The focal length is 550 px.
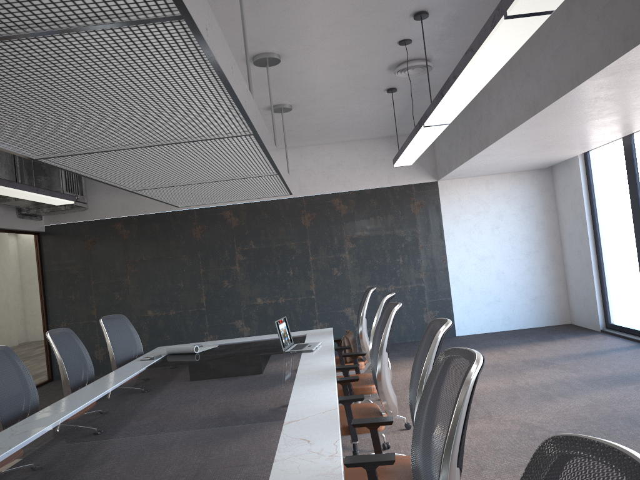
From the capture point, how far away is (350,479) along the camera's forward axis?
266 centimetres

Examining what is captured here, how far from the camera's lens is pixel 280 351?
481 centimetres

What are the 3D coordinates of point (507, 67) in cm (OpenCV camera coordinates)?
(181, -167, 536)

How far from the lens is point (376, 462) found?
2.34m

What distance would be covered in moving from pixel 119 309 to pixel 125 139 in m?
6.52

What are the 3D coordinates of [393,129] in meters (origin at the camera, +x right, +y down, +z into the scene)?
(1.13, -1.70, 8.56)

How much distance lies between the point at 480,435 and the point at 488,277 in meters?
5.00

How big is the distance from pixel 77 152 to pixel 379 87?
383 cm

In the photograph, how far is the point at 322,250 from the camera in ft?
29.7

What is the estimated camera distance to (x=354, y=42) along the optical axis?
4.84 metres

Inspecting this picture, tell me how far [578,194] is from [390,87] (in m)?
3.70

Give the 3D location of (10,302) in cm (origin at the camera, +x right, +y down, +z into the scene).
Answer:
(-454, 91, 814)

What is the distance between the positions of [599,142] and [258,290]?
5.37m

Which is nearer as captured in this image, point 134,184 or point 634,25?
point 634,25

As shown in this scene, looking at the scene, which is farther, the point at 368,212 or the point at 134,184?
the point at 368,212

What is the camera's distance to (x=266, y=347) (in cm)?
515

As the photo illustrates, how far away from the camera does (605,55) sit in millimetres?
3579

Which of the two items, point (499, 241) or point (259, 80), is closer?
point (259, 80)

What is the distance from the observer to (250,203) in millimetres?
9090

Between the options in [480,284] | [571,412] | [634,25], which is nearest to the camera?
[634,25]

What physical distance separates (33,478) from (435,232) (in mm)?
7489

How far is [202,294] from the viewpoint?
29.7ft

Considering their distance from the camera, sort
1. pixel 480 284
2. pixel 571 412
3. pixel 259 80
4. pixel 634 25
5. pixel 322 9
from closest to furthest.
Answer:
1. pixel 634 25
2. pixel 322 9
3. pixel 571 412
4. pixel 259 80
5. pixel 480 284
